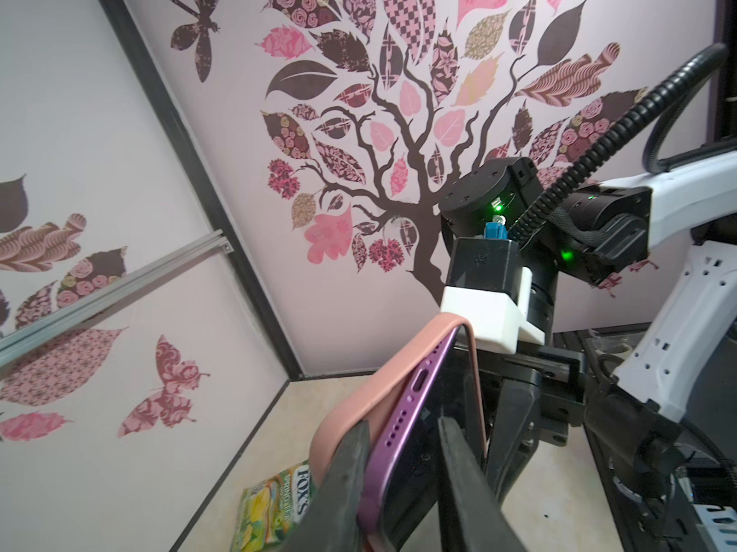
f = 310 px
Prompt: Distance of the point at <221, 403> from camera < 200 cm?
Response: Yep.

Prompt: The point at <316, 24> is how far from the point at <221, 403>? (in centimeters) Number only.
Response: 79.5

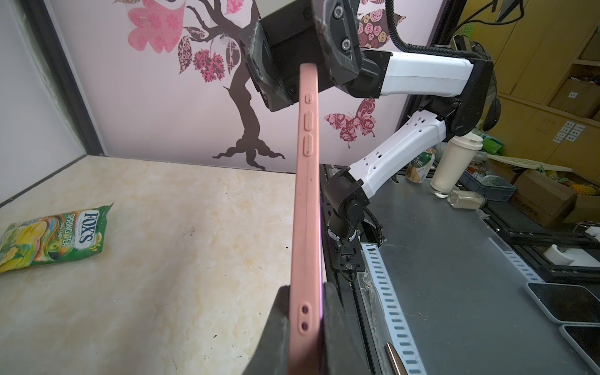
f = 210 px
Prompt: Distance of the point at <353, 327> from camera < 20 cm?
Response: Nope.

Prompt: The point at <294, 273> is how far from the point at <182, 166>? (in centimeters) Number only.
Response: 69.2

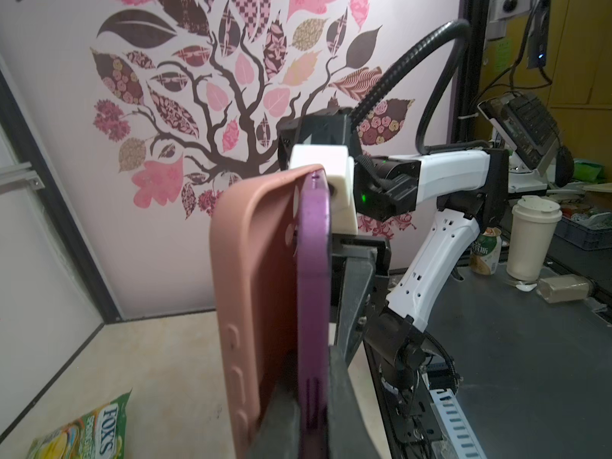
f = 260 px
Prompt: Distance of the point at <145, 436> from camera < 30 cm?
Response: Nope.

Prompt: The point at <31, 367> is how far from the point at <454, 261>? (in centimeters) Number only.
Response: 91.7

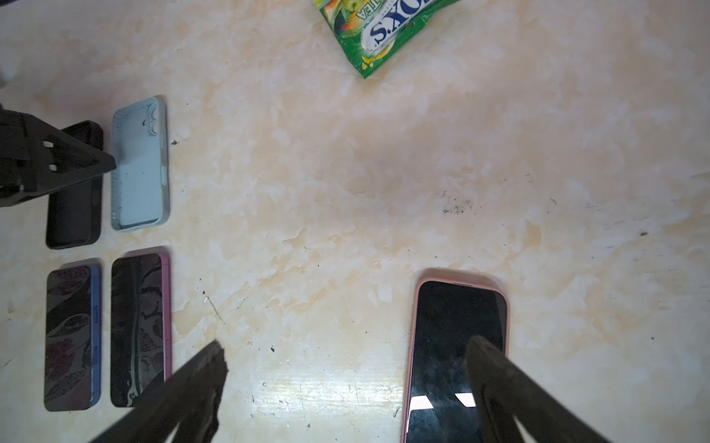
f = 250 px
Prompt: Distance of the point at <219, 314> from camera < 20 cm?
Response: Nope.

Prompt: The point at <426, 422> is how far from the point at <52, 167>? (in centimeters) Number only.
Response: 42.4

